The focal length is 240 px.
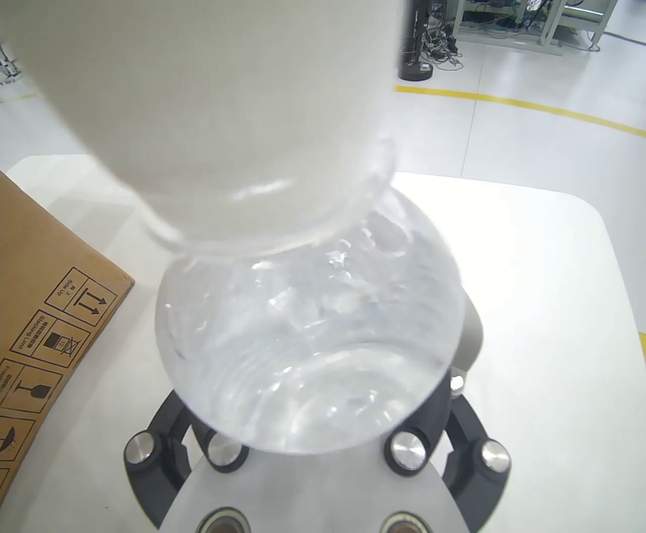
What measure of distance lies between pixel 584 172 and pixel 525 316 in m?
1.617

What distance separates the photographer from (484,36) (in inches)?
82.35

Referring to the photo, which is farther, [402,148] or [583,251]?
[402,148]

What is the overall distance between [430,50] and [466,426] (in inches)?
107.60

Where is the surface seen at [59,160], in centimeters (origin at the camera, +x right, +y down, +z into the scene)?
(-51.6, -21.8, 44.0)

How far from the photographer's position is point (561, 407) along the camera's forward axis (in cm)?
14.3

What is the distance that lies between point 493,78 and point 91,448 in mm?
2650

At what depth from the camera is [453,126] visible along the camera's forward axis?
56.37 inches

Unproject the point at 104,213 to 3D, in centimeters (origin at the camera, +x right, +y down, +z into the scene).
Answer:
(-27.5, -7.2, 29.8)

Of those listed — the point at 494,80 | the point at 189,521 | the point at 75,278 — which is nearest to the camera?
the point at 189,521

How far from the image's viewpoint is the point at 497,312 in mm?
178

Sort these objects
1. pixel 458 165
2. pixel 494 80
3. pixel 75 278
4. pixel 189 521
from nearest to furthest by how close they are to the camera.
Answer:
pixel 189 521 < pixel 75 278 < pixel 458 165 < pixel 494 80

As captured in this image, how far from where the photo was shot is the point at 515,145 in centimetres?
129.2

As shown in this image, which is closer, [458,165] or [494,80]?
[458,165]

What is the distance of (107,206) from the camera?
1.001ft

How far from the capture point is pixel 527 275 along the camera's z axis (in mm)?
189

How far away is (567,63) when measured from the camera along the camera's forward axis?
1.772 m

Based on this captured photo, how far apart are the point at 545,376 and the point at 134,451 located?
217 millimetres

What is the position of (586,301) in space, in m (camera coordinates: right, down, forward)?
(0.200, 0.023, 0.173)

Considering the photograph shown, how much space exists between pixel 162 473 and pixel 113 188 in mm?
406

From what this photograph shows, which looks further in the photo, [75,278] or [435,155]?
[435,155]

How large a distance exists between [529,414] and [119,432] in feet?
0.887

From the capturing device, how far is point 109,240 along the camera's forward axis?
0.268 m
